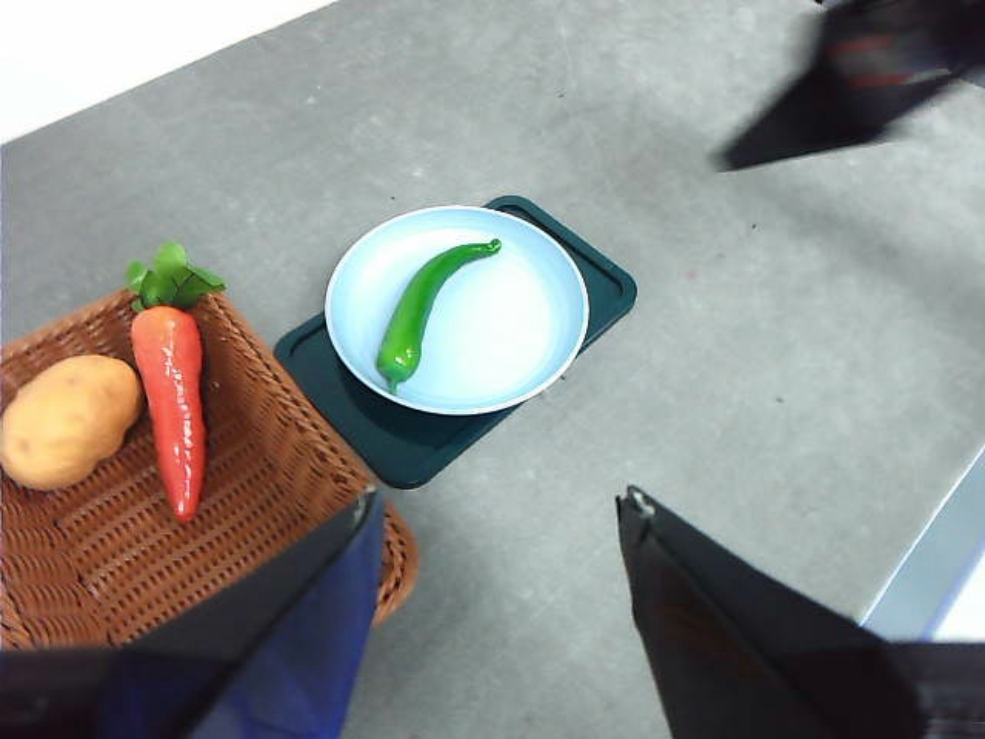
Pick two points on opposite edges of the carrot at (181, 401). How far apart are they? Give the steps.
Physical span ≈ 17.6 cm
Endpoints: (174, 243), (187, 520)
Apparent span = √((187 − 174)² + (520 − 243)²) = 277 px
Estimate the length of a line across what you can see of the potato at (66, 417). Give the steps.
Physical span ≈ 6.3 cm
Endpoints: (34, 379), (101, 459)
Apparent span = √((101 − 34)² + (459 − 379)²) = 104 px
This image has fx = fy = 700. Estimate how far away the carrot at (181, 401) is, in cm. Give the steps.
Depth = focal length × physical span ÷ apparent span = 700 × 17.6 ÷ 277 = 44.5 cm
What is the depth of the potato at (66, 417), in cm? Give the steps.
Depth = focal length × physical span ÷ apparent span = 700 × 6.3 ÷ 104 = 42.4 cm
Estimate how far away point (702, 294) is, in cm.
59.0
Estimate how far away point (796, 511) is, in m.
0.485
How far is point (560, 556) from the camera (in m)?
0.458
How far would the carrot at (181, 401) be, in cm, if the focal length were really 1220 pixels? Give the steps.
Depth = focal length × physical span ÷ apparent span = 1220 × 17.6 ÷ 277 = 77.5 cm
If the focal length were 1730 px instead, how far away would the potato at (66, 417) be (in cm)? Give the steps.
Depth = focal length × physical span ÷ apparent span = 1730 × 6.3 ÷ 104 = 104.8 cm
